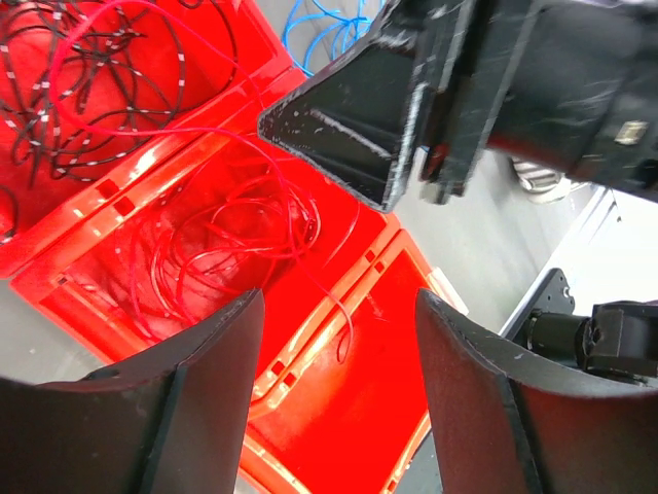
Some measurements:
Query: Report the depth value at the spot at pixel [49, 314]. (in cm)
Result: That's 19.6 centimetres.
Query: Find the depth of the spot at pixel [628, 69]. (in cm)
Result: Roughly 11.9 centimetres.
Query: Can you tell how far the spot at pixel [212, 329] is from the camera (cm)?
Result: Maybe 10.2 centimetres.
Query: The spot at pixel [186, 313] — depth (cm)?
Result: Maybe 26.2 centimetres.
